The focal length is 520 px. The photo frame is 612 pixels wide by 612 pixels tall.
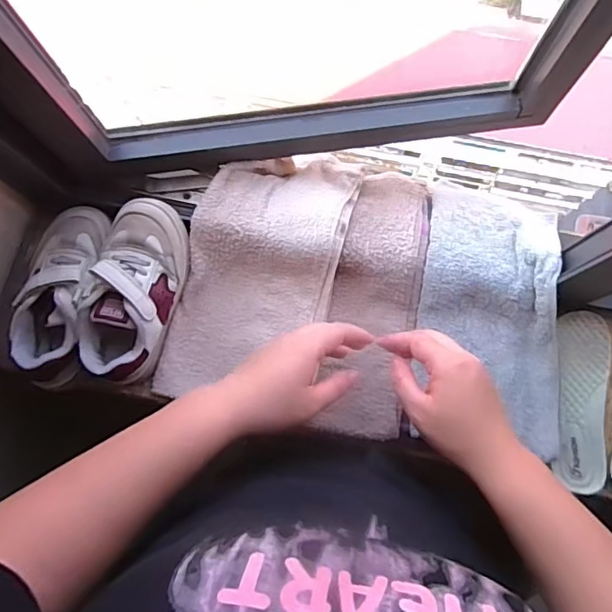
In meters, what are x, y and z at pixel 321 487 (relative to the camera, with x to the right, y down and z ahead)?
(0.015, 0.142, 0.456)

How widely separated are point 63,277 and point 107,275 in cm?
5.7

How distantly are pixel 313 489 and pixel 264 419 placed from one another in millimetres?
71

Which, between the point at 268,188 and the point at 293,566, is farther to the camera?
the point at 268,188

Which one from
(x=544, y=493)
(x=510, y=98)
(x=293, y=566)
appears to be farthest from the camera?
(x=510, y=98)

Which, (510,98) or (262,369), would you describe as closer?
(262,369)

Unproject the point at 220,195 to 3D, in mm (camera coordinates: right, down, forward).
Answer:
(-96, -130, 576)

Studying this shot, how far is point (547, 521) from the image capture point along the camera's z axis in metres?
0.397

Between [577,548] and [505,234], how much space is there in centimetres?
30.6

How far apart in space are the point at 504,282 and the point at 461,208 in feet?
0.364

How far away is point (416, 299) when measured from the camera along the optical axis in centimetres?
57.0

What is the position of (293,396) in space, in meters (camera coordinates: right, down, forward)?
(-0.009, 0.069, 0.449)

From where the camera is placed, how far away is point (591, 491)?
558 mm

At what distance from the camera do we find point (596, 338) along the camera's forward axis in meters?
0.581

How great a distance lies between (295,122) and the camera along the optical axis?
57.4cm

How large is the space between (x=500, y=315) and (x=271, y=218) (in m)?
0.272

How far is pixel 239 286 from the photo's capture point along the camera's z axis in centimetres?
58.9

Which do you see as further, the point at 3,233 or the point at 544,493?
the point at 3,233

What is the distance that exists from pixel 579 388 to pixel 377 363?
0.741ft

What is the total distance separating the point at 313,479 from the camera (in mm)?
456

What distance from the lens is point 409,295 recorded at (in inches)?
22.38

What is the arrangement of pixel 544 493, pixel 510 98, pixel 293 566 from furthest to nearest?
pixel 510 98, pixel 544 493, pixel 293 566

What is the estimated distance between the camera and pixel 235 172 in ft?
1.933
